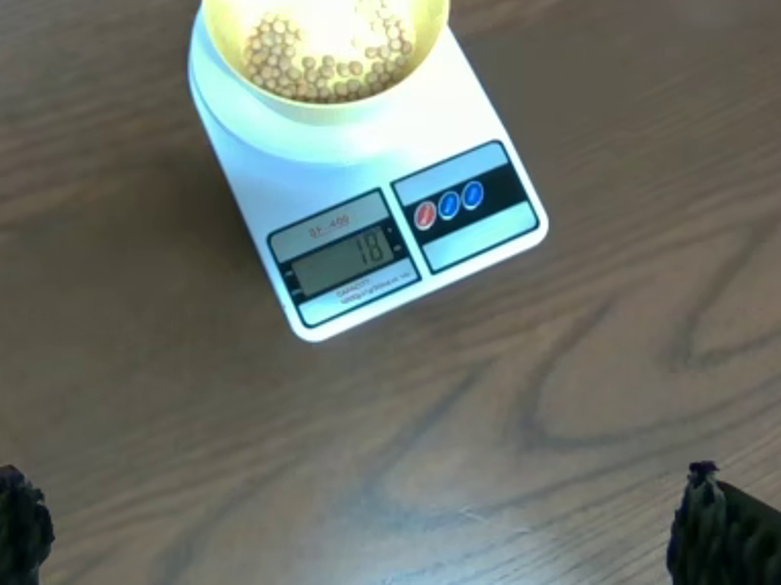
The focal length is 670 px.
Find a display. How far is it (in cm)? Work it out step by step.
Location: (357, 253)
Opposite edges: (299, 279), (385, 243)
Span in the image = sqrt((385 - 299)**2 + (279 - 243)**2) = 93 px
True span ~ 5.0 cm
Depth = focal length * true span / span in the image = 670 * 5.0 / 93 = 36.0 cm
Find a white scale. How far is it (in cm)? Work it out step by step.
Location: (390, 204)
Opposite edges: (234, 189), (476, 81)
Span in the image = sqrt((476 - 234)**2 + (189 - 81)**2) = 265 px
True span ~ 14.8 cm
Depth = focal length * true span / span in the image = 670 * 14.8 / 265 = 37.4 cm
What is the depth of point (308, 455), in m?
0.34
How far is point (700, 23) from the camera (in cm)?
41.3
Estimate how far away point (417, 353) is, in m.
0.36
